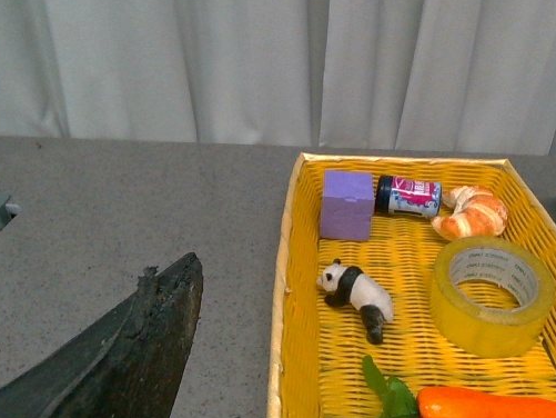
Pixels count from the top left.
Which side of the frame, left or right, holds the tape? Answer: Right
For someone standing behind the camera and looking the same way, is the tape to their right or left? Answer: Right
